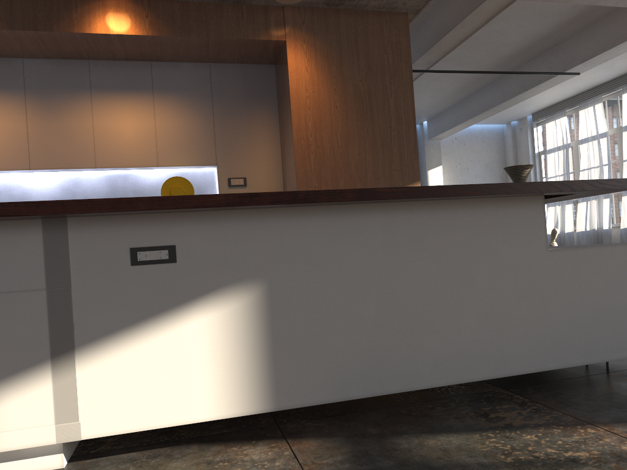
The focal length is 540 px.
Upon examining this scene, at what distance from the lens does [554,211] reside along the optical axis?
13.6 meters

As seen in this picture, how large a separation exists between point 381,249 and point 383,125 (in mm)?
2501

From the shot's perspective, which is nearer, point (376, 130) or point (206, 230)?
point (206, 230)

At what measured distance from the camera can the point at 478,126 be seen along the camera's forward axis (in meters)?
15.3

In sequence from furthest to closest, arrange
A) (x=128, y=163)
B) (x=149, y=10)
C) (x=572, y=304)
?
(x=128, y=163) → (x=149, y=10) → (x=572, y=304)

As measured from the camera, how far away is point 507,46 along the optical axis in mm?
9140

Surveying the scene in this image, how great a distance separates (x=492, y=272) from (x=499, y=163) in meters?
13.8

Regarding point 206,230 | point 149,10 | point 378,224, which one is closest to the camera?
point 206,230

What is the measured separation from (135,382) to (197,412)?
26cm

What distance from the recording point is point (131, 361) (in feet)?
6.57

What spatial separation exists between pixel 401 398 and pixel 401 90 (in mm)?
2889

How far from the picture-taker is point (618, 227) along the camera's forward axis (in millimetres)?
11969

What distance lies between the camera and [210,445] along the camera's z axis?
6.94ft

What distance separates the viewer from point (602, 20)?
828cm

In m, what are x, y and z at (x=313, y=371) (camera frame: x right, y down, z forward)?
(-0.09, 0.50, 2.19)

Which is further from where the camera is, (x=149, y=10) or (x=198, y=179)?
(x=198, y=179)

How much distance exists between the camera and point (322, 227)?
2211 millimetres

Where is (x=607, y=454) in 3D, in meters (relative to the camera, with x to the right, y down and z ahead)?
(0.88, 0.67, 1.76)

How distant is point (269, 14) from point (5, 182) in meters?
2.57

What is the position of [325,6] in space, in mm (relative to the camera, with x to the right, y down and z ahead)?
(-92, -1956, 4409)

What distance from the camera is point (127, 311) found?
2.00 metres

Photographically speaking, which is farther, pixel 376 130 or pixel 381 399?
pixel 376 130

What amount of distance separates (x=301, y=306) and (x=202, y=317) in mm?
388
